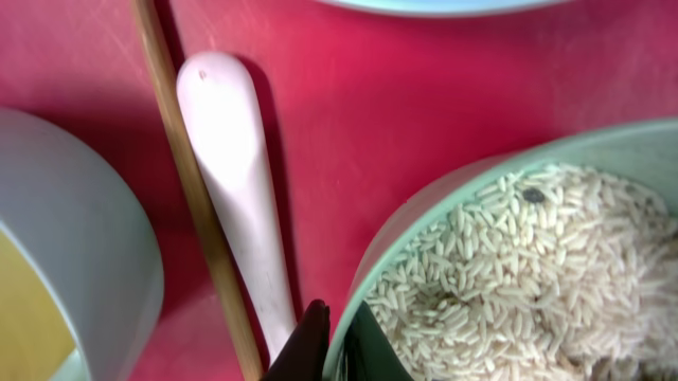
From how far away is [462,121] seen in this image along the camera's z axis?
0.094 metres

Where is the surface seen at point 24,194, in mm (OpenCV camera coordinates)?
(-67, 1, 73)

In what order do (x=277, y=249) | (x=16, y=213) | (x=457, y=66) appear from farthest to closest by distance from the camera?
1. (x=277, y=249)
2. (x=457, y=66)
3. (x=16, y=213)

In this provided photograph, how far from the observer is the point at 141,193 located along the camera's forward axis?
113 mm

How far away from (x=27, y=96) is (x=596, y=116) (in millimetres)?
168

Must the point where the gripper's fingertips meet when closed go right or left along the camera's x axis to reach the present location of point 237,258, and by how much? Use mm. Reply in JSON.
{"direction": "left", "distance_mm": 32}

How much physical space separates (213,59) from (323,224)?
0.057 metres

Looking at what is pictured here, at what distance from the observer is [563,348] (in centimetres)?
10.6

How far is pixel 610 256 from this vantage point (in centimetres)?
9.8

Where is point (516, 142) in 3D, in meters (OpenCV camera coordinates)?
(0.050, -0.013, 0.094)

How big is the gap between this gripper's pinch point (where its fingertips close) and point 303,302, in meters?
0.027

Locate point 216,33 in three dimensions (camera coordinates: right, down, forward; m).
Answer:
(-0.033, -0.043, 0.095)

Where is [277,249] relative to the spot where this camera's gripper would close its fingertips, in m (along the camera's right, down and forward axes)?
(-0.019, -0.016, 0.015)

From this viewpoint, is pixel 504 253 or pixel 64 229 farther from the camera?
pixel 504 253

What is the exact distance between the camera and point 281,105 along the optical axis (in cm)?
9.9

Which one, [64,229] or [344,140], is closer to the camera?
[64,229]

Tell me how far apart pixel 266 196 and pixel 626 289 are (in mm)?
110

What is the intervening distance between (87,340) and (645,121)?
0.468 ft

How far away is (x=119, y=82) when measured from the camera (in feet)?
0.337

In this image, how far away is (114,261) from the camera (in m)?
0.089

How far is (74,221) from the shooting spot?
0.081 metres

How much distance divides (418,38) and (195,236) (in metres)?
0.093

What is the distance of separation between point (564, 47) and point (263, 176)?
8.7cm

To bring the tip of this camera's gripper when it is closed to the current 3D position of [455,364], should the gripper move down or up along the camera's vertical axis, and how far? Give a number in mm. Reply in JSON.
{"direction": "down", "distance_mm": 20}

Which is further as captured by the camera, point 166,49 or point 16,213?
point 166,49

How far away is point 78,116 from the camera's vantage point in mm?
108

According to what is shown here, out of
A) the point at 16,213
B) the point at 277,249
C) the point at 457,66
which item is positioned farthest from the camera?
the point at 277,249
